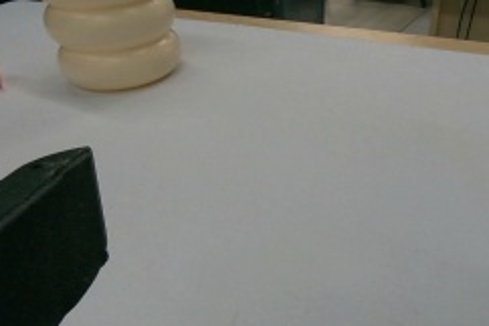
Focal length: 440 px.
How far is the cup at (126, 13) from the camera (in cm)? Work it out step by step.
Real size ≈ 10.0 cm
Opposite edges: (44, 27), (172, 6)
Size in pixels = √((172 - 44)² + (27 - 6)²) = 130 px
Distance = focal length × real size / size in pixels = 440 × 10.0 / 130 = 33.8 cm
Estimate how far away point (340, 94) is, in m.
0.334
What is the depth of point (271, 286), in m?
0.181
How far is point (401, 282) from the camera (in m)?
0.179
